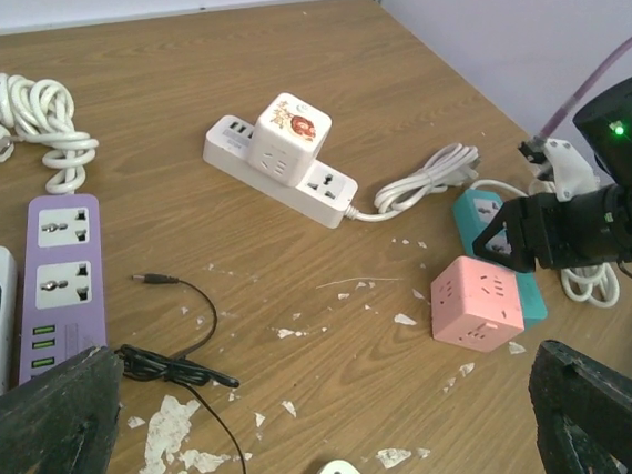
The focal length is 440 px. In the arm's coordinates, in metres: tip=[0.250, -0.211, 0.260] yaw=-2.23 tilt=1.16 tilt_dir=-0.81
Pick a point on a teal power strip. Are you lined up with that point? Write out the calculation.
Teal power strip: at (476, 207)
Going straight down, the gripper lands: below the image
Gap right in the image ≈ 0.249 m
Gap up in the image ≈ 0.281 m
Image right, in the arm's axes = (cos(yaw), sin(yaw)) = (cos(-2.23), sin(-2.23)) = (-0.612, -0.790)
Image up, in the arm's axes = (-sin(yaw), cos(yaw)) = (0.790, -0.612)
Move = gap right · image right + gap up · image up = 0.249 · (-0.612, -0.790) + 0.281 · (0.790, -0.612) = (0.070, -0.369) m
Goal = tip + move = (0.250, -0.211) + (0.070, -0.369) = (0.320, -0.580) m
Length of the move = √(0.070² + (-0.369)²) = 0.376 m
Lined up (within 0.02 m)? 0.376 ≥ 0.02, so no
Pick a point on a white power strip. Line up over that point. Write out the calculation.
White power strip: at (324, 193)
Going straight down, the gripper lands: below the image
Gap right in the image ≈ 0.072 m
Gap up in the image ≈ 0.256 m
Image right, in the arm's axes = (cos(yaw), sin(yaw)) = (cos(-2.23), sin(-2.23)) = (-0.612, -0.790)
Image up, in the arm's axes = (-sin(yaw), cos(yaw)) = (0.790, -0.612)
Move = gap right · image right + gap up · image up = 0.072 · (-0.612, -0.790) + 0.256 · (0.790, -0.612) = (0.158, -0.214) m
Goal = tip + move = (0.250, -0.211) + (0.158, -0.214) = (0.408, -0.425) m
Length of the move = √(0.158² + (-0.214)²) = 0.266 m
Lined up before the move (within 0.02 m)? 0.266 ≥ 0.02, so no
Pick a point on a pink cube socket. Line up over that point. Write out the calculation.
Pink cube socket: at (476, 309)
Going straight down, the gripper lands: below the image
Gap right in the image ≈ 0.196 m
Gap up in the image ≈ 0.137 m
Image right, in the arm's axes = (cos(yaw), sin(yaw)) = (cos(-2.23), sin(-2.23)) = (-0.612, -0.790)
Image up, in the arm's axes = (-sin(yaw), cos(yaw)) = (0.790, -0.612)
Move = gap right · image right + gap up · image up = 0.196 · (-0.612, -0.790) + 0.137 · (0.790, -0.612) = (-0.012, -0.239) m
Goal = tip + move = (0.250, -0.211) + (-0.012, -0.239) = (0.238, -0.450) m
Length of the move = √((-0.012)² + (-0.239)²) = 0.239 m
Lined up before the move (within 0.02 m)? 0.239 ≥ 0.02, so no
